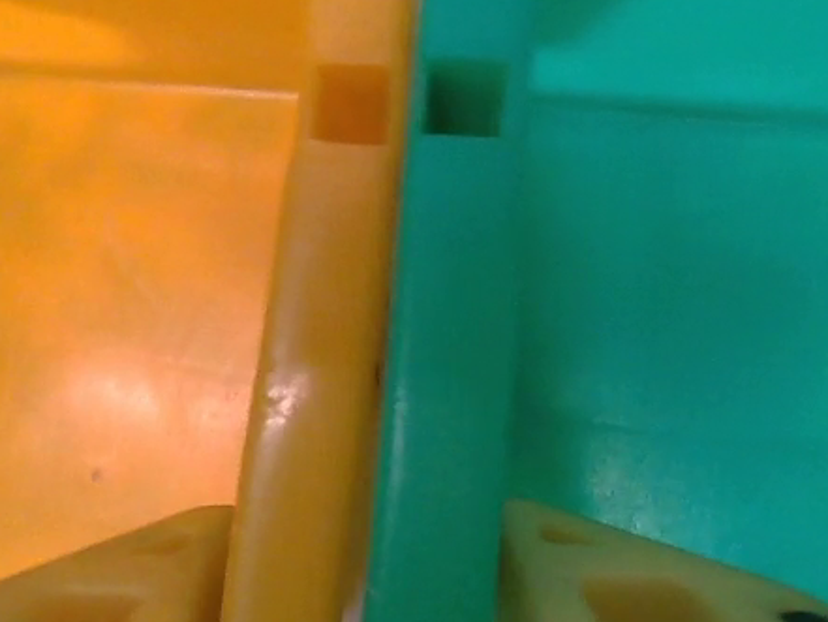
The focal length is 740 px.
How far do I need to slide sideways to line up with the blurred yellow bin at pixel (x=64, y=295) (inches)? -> left 2.3
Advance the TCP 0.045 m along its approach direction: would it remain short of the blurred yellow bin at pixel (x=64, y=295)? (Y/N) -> Y
